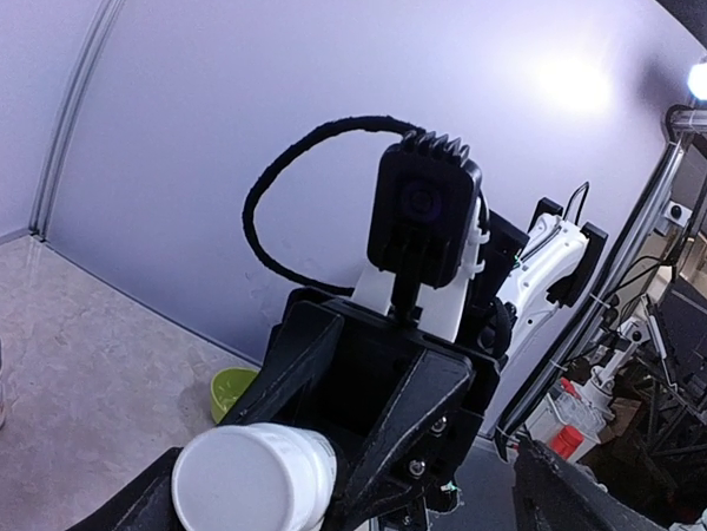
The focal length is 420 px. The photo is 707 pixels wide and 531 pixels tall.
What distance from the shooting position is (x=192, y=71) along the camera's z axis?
0.601 m

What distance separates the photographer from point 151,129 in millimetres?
630

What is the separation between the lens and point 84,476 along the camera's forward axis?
32.0 centimetres

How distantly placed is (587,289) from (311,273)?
51.0 centimetres

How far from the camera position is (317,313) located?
0.164 metres

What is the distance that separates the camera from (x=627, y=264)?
0.657 m

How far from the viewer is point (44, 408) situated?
1.164ft

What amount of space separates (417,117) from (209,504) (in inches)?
24.54

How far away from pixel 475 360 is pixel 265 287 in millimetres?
574

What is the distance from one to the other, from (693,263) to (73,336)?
5.401 m

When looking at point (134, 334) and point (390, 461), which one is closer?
point (390, 461)

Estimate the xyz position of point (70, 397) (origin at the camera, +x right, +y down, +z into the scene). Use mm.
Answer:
(-332, 155, 394)

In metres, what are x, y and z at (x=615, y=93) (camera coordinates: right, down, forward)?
(0.456, -0.297, 0.582)

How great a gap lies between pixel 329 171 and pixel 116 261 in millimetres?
437

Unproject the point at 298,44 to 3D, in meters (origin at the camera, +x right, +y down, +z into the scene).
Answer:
(-0.085, -0.345, 0.586)

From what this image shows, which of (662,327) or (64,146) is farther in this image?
(64,146)

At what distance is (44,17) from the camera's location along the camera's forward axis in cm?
42.7

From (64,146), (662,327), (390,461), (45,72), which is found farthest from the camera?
(64,146)

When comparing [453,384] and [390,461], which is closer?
[390,461]

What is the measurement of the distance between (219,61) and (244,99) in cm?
8.0

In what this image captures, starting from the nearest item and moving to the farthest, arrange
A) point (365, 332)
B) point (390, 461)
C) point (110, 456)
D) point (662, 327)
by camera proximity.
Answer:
point (390, 461) < point (365, 332) < point (110, 456) < point (662, 327)

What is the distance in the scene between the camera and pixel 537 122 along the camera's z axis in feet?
1.991

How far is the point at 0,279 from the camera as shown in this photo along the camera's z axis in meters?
0.470
